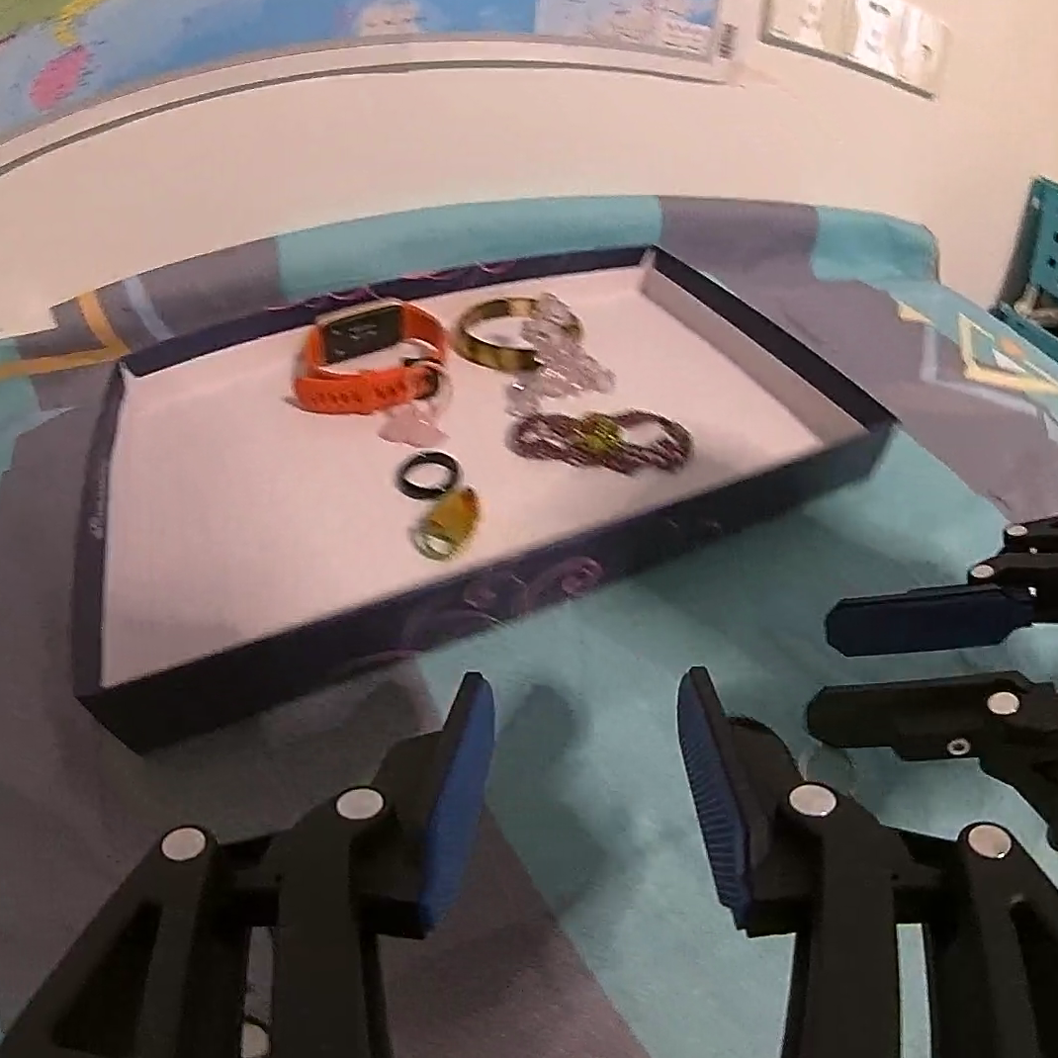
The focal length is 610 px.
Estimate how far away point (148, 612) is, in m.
0.159
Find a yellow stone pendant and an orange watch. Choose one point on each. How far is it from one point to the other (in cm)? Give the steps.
Yellow stone pendant: pixel (449, 521), depth ≈ 19.1 cm
Orange watch: pixel (378, 324), depth ≈ 26.1 cm
Offset across the image ≈ 10.7 cm
Depth offset = 26.1 − 19.1 = 7.0 cm
Straight-line distance = √(offset across the image² + depth offset²) = √(10.7² + 7.0²) = 12.8 cm
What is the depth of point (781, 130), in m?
0.391
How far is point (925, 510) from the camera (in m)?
0.235
